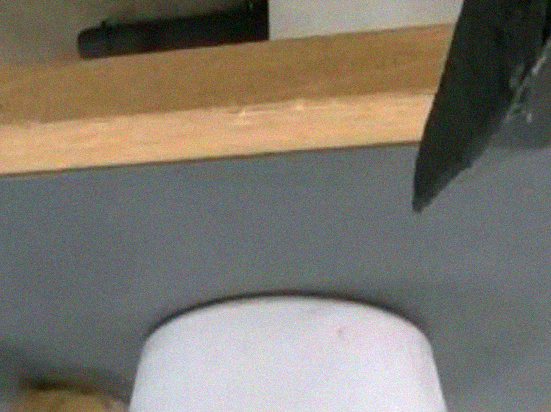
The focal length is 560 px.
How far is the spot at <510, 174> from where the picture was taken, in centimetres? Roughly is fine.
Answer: 23
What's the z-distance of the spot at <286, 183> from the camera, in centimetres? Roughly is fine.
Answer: 24
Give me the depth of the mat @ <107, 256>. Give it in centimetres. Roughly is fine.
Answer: 28
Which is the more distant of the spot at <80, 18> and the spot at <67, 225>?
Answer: spot at <80, 18>
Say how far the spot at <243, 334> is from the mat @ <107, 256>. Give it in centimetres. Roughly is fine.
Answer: 8
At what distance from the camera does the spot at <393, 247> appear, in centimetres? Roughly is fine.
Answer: 28
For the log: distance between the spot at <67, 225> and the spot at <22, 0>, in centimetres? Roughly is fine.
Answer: 111
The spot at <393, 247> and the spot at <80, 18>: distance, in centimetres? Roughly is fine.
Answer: 114
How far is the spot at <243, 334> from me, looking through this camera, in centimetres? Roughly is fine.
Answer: 31
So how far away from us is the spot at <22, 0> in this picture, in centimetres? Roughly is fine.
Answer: 120
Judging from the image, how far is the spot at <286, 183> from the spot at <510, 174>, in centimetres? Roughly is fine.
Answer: 9
